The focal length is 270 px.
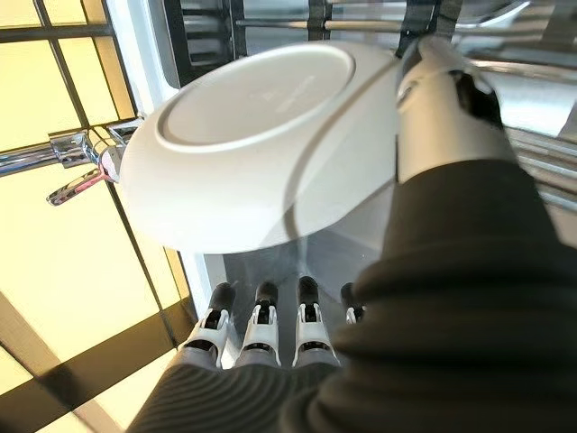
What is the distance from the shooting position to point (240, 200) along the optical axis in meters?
0.11

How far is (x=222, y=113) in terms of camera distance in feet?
0.51

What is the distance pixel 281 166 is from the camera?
0.11 m

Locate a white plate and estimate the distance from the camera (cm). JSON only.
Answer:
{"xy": [262, 158], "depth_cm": 11.5}

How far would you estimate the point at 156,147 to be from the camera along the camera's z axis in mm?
141

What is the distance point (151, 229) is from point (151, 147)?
4.5 centimetres

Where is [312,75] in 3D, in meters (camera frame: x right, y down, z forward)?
(0.017, -0.083, 0.158)

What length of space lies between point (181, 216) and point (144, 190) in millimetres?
29

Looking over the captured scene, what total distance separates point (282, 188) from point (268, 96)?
0.08m

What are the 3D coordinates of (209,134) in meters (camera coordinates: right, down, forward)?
(-0.036, -0.043, 0.138)

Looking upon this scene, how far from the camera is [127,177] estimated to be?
0.15 m

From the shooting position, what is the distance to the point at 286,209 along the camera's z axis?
107 millimetres

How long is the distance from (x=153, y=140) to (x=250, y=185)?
71 mm

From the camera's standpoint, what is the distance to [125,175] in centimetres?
14.9

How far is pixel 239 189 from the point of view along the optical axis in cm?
11.2
